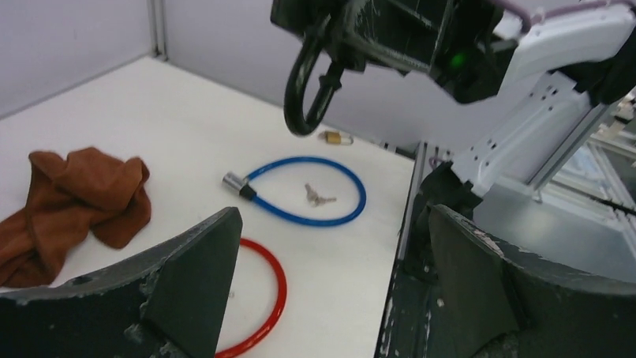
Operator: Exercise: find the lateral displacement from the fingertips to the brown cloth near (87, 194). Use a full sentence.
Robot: Seen from the wrist camera, the brown cloth near (87, 194) is offset from the fingertips by 318 mm to the left.
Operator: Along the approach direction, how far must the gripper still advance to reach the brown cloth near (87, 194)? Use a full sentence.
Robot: Moving straight along its axis, the tool tip reaches the level of the brown cloth near (87, 194) after 170 mm.
